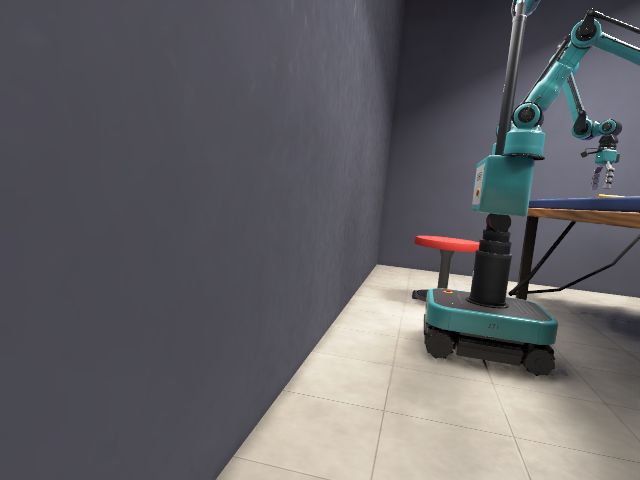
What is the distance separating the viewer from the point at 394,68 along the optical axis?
12.999 ft

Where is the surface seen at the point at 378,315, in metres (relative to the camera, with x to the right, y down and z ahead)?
(0.349, 0.450, 2.550)

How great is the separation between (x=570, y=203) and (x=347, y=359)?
134.1 centimetres

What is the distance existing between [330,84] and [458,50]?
10.211ft

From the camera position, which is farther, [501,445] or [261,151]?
[501,445]

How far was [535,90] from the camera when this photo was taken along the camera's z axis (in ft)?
5.724

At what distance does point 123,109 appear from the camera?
564mm

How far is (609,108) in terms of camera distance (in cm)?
391.8

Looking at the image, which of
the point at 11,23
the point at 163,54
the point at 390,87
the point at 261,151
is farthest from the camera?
the point at 390,87

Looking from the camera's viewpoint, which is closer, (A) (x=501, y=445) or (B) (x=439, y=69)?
(A) (x=501, y=445)

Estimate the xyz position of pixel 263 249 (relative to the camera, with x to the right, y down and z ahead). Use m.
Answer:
(-0.150, 0.025, 1.138)

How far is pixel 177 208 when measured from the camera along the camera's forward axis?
2.346 feet

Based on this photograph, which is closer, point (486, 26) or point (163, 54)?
point (163, 54)

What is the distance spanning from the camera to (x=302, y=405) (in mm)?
1390

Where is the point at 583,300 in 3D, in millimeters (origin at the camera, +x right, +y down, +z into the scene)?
(2224, 511, 3609)

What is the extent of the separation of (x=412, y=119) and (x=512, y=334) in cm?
298.7

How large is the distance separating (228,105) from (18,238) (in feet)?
1.663

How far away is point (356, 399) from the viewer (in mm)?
1466

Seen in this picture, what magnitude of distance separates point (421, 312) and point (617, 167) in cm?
268.2

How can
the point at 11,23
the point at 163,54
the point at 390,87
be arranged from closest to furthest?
the point at 11,23 < the point at 163,54 < the point at 390,87

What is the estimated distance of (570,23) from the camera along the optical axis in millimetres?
3934

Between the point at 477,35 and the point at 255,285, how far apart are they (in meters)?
4.038

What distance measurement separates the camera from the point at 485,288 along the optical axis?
6.529ft
